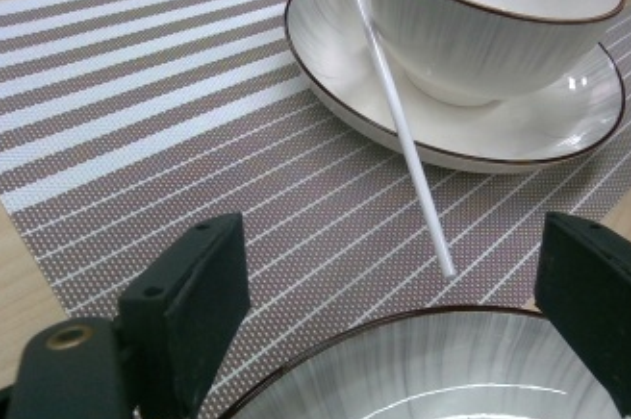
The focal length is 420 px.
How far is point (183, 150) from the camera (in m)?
0.19
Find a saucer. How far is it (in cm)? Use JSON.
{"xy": [530, 131], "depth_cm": 22.0}
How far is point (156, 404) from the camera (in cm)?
6.7
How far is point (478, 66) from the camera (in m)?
0.17
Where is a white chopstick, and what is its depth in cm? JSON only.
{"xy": [378, 58], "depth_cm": 18.8}
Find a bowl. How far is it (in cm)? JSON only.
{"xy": [483, 39], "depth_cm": 16.1}
